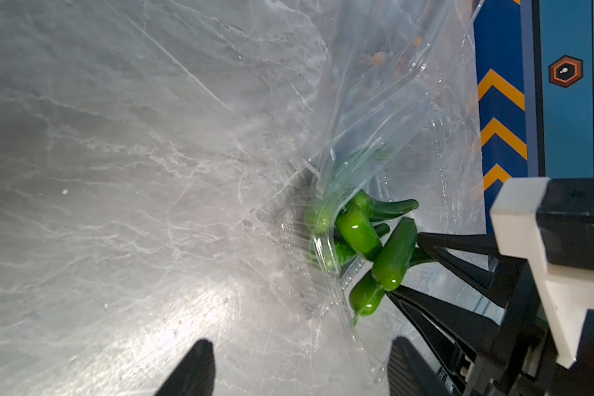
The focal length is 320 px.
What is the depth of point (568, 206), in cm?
15.1
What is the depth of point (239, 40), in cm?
19.9
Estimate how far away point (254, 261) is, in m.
0.21
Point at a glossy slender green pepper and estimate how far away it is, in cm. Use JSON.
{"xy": [368, 294], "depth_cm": 25.3}
